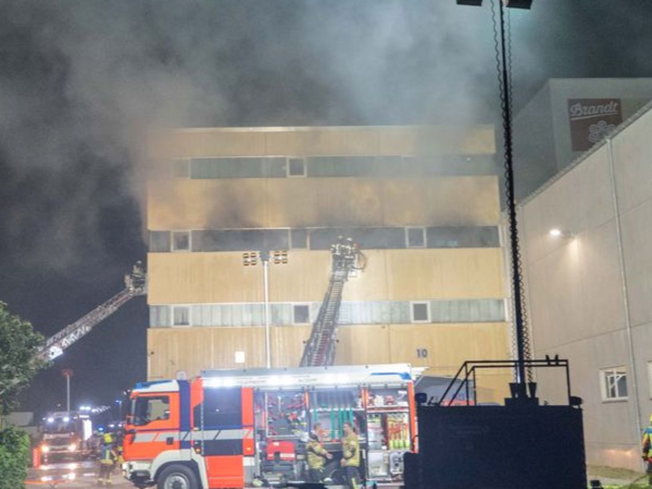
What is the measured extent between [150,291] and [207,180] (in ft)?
16.3

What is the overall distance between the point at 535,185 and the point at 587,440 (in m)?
19.9

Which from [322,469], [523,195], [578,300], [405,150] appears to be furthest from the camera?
[523,195]

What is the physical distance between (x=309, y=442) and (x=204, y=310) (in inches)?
737

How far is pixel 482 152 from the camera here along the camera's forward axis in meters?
32.9

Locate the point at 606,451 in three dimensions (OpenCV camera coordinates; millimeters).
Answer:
(7284, 5395, 22703)

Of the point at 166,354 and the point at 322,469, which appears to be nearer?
the point at 322,469

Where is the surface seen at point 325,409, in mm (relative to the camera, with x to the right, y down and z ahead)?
(-21, 3382, 17597)

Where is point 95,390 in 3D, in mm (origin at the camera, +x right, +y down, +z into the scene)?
(-15034, 9524, 55406)

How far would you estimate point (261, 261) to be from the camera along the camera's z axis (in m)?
31.3

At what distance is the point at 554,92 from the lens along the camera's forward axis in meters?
40.7

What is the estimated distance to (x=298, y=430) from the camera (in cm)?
1752

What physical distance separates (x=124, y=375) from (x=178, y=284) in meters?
22.8

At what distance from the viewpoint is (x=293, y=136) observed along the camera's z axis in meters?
35.0

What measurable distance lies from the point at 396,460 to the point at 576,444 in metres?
9.84

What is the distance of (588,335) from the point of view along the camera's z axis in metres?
23.6

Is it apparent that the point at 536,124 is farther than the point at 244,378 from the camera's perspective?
Yes

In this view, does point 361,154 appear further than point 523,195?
No

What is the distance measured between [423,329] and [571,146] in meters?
12.3

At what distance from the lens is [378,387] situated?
58.1 feet

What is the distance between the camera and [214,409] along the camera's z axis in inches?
685

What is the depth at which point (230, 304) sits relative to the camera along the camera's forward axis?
33858 mm

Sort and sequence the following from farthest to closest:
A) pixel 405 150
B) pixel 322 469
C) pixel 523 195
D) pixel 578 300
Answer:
pixel 523 195
pixel 405 150
pixel 578 300
pixel 322 469
